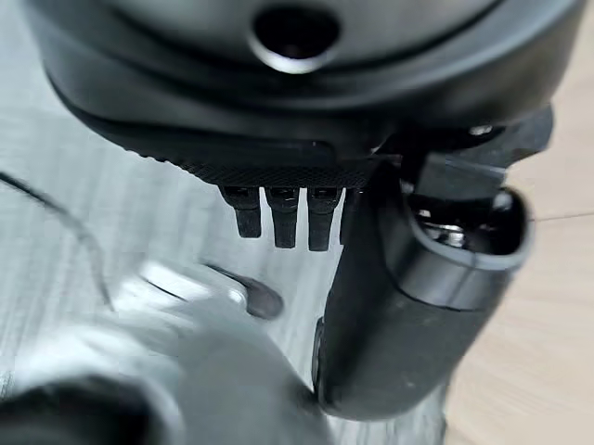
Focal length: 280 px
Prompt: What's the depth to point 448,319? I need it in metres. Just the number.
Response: 0.063

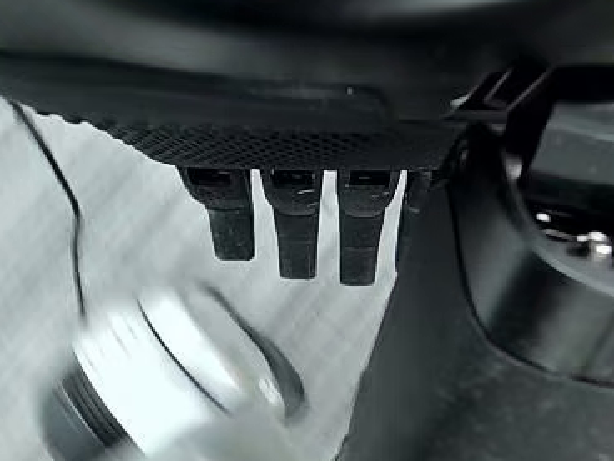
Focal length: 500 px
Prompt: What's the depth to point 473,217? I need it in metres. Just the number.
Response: 0.058

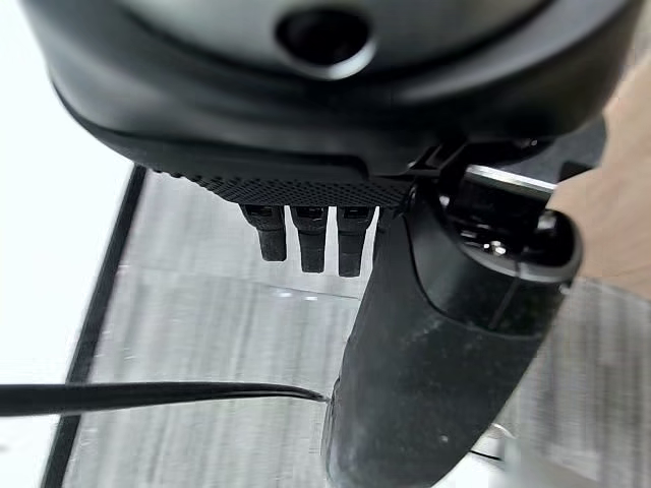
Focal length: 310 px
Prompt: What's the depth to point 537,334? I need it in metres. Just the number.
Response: 0.057

